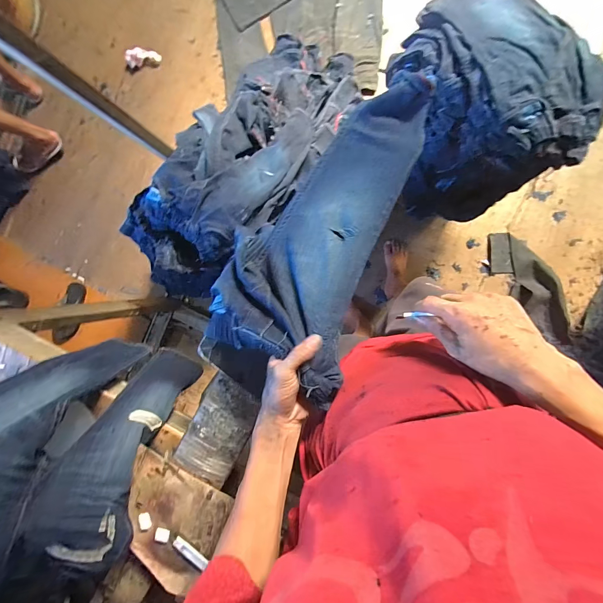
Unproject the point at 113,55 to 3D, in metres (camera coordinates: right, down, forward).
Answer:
(-0.858, -1.127, 1.455)

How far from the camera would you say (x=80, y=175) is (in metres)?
1.43

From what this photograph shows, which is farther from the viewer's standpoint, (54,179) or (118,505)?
(54,179)

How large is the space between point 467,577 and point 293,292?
1.096 feet

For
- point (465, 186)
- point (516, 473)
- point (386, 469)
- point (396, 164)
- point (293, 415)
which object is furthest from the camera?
point (465, 186)

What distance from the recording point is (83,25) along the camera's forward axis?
143.6 cm

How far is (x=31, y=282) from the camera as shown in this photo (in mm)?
1514

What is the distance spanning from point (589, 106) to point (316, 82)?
88.1cm

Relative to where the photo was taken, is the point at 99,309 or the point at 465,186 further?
the point at 99,309

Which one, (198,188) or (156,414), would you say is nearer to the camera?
(156,414)

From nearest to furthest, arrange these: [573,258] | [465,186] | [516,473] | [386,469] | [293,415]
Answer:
1. [516,473]
2. [386,469]
3. [293,415]
4. [465,186]
5. [573,258]

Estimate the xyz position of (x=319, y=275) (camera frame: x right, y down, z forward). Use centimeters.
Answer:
(2.5, -3.6, 44.3)

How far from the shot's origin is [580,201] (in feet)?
4.37

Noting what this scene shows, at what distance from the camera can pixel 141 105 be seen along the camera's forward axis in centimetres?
143.9

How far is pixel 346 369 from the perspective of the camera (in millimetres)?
455

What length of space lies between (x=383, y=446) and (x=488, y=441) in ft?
0.28

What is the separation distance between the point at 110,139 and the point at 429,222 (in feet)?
4.74

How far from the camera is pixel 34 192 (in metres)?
1.45

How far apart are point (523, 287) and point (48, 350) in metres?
1.63

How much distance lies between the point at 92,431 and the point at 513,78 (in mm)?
1025

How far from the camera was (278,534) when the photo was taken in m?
0.39

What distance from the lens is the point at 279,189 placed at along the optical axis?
37.46 inches

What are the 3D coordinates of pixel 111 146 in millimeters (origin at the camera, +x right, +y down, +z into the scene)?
(-847, -690, 1416)
